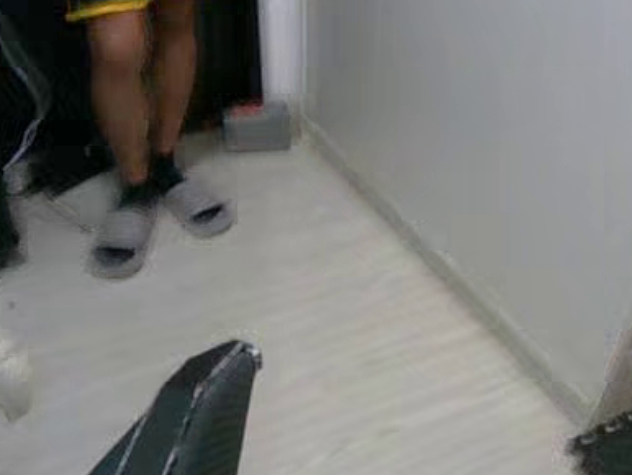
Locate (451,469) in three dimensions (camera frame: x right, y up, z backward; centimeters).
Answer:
(21.0, -36.1, -101.9)

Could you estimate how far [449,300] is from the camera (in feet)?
4.36

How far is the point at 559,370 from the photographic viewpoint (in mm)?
1090

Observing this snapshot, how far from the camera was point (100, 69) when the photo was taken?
3.985ft

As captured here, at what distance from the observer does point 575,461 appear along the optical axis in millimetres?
1020

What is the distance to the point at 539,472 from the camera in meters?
1.01

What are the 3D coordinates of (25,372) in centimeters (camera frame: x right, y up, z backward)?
(-27.6, -13.0, -67.8)

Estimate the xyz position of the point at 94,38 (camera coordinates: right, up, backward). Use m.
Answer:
(-0.366, 0.332, -1.176)

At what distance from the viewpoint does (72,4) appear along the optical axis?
1.16 meters

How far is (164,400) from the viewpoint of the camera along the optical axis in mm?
93

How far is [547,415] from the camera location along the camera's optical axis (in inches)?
43.19

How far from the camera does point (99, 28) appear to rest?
3.808ft
